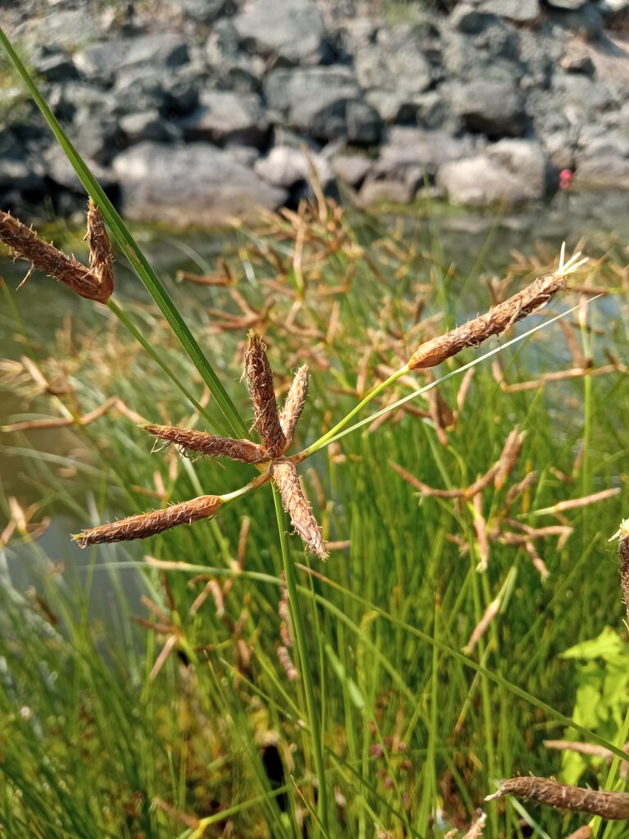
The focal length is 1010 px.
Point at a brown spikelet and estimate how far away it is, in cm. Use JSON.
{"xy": [487, 322], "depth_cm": 19.5}
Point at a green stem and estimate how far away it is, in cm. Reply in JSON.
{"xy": [303, 661], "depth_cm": 21.1}
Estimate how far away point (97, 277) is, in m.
0.204
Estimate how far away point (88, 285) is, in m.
0.203
